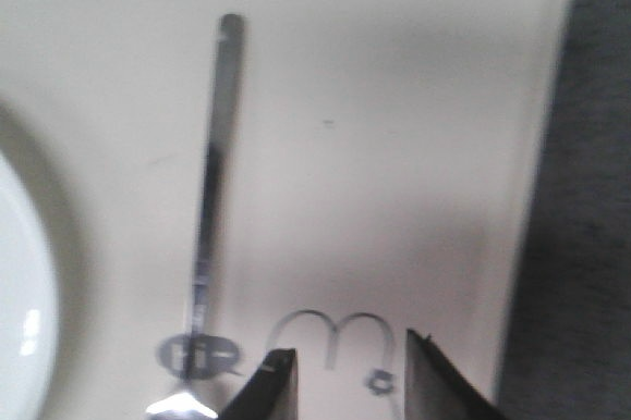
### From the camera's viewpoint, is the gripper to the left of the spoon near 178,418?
no

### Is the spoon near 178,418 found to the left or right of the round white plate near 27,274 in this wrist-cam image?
right

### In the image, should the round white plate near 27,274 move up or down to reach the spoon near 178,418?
down

